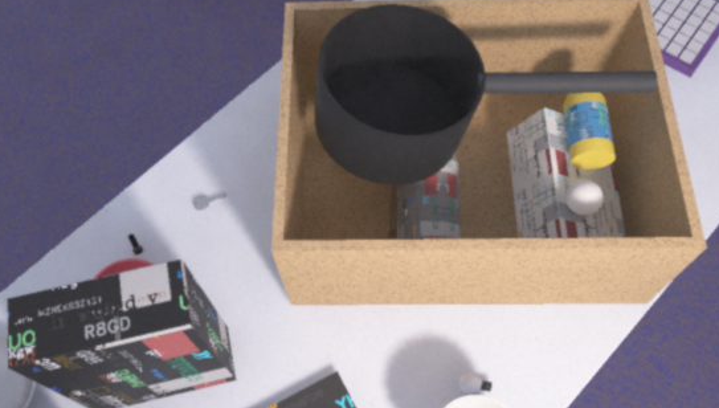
depth of the box at (121, 338)	61 cm
far object the surface at (246, 69) vs the surface at (499, 145)	the surface at (246, 69)
estimated 3D distance, the box at (121, 338) to the surface at (465, 227)	43 cm
lens-to-surface at (465, 227) distance	88 cm
measured depth of the surface at (445, 114)	83 cm
the surface at (125, 364) distance from lens	67 cm
